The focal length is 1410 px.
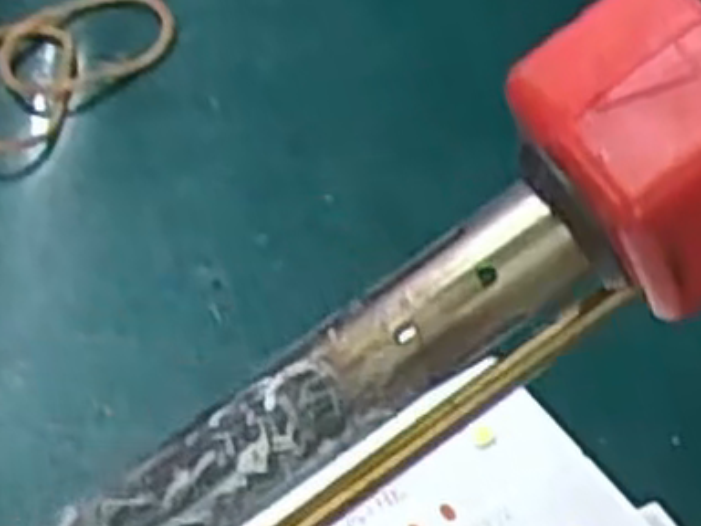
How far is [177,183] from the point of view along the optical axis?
0.263m

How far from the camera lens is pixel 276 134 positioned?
0.901ft

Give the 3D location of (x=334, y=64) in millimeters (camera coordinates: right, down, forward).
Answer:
(-3, -40, 289)

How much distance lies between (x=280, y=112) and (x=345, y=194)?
23 millimetres

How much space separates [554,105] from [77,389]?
115mm

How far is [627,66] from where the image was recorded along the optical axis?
0.466 ft

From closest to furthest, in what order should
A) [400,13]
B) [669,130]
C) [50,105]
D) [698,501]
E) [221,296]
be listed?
[669,130]
[698,501]
[221,296]
[50,105]
[400,13]

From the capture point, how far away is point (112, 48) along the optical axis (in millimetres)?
284

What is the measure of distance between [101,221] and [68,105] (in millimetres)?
32

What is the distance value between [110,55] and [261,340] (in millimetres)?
76

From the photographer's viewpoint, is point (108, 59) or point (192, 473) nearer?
point (192, 473)

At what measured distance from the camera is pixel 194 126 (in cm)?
27.4

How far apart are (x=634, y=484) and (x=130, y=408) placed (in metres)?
0.082

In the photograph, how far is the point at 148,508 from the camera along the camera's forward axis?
15.1 centimetres

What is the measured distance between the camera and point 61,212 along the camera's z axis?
0.254 metres

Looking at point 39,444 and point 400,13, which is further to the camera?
point 400,13

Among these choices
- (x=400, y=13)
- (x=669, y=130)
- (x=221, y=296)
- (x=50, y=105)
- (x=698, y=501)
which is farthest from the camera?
(x=400, y=13)

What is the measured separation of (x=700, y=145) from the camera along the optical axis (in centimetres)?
13.7

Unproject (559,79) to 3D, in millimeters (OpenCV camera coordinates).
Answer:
(22, -19, 147)

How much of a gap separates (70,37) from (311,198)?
0.200 ft

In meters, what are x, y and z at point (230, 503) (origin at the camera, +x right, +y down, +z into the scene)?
(-0.013, 0.026, 0.151)

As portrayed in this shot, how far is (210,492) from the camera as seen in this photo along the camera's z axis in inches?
5.93

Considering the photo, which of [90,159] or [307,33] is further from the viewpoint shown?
[307,33]
